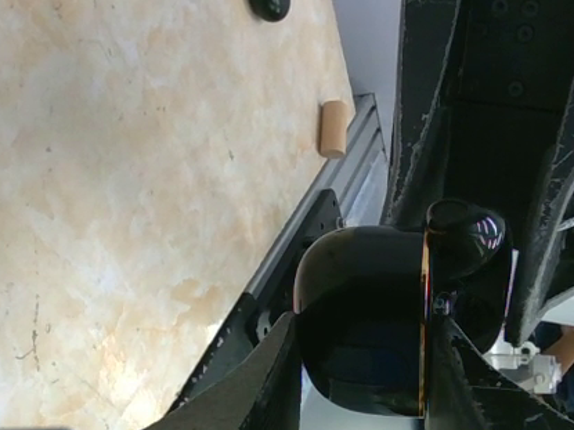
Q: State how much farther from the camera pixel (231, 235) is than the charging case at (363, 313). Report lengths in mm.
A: 296 mm
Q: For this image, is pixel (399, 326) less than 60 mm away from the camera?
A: no
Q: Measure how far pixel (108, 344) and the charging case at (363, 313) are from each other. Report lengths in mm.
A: 213 mm
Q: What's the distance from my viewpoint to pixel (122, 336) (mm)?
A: 315 mm
